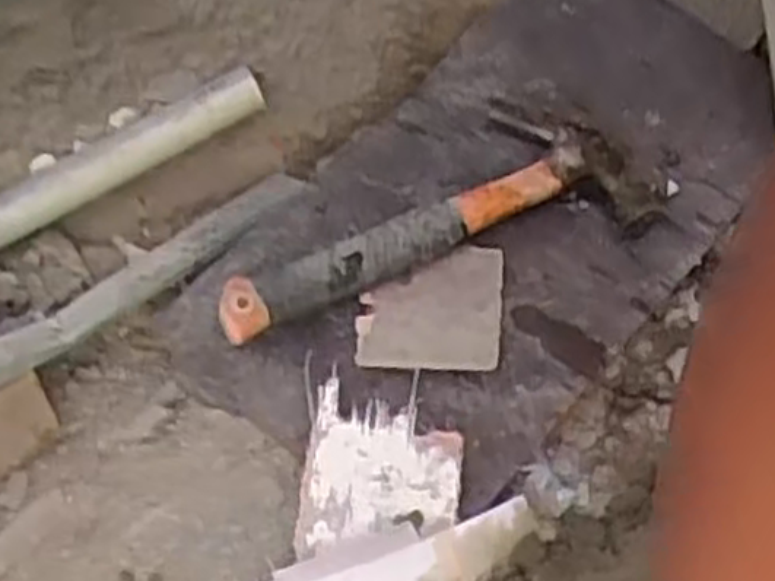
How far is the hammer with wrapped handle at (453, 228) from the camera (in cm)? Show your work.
Opposite edges: (218, 312), (668, 182)
True size ≈ 30.5 cm
Size in pixels = √((668 - 218)² + (312 - 182)²) = 468 px
Focal length ≈ 1150 px
Depth = focal length · true size / size in pixels = 1150 · 30.5 / 468 = 74.9 cm
